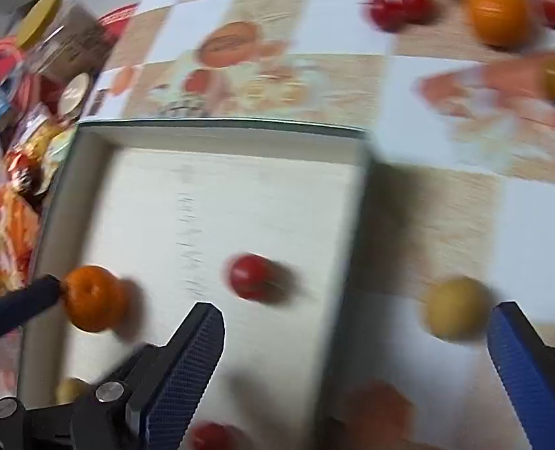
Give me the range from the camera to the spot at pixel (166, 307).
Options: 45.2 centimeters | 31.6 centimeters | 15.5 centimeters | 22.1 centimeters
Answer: 22.1 centimeters
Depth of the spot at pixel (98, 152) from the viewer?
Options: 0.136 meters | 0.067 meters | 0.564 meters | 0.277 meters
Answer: 0.277 meters
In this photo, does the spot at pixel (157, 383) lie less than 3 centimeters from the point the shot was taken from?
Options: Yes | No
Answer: No
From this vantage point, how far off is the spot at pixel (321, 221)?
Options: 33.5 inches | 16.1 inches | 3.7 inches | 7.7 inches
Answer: 7.7 inches
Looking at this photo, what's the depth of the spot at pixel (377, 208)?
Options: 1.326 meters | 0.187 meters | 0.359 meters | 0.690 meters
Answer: 0.187 meters
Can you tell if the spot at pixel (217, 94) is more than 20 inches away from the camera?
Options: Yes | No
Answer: No
